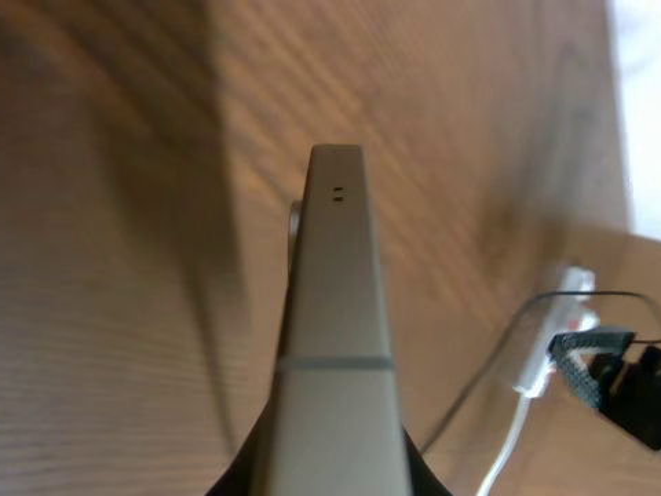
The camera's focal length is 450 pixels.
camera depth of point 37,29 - 5.1 inches
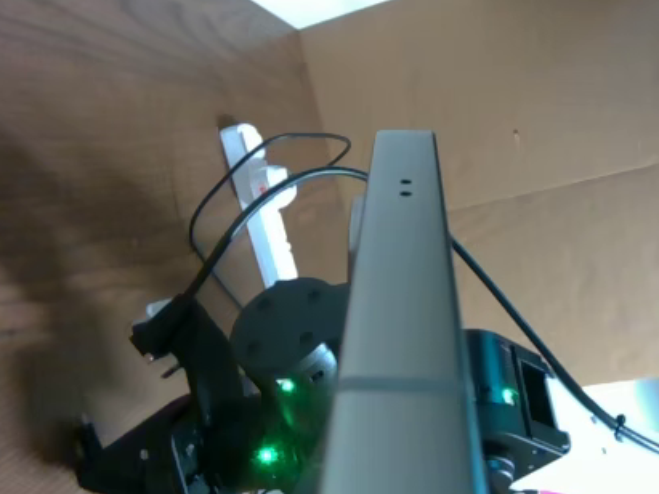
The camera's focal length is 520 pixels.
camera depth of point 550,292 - 37.8 inches
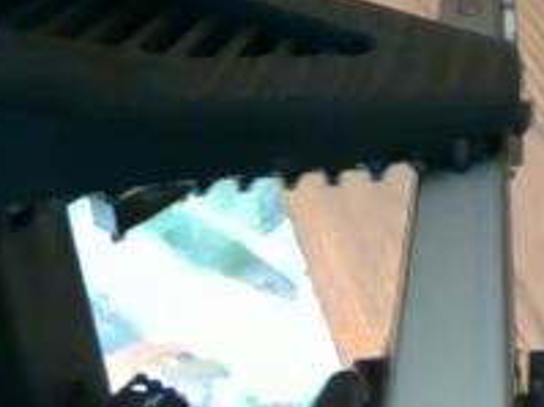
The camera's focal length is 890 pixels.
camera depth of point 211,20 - 3.7 inches
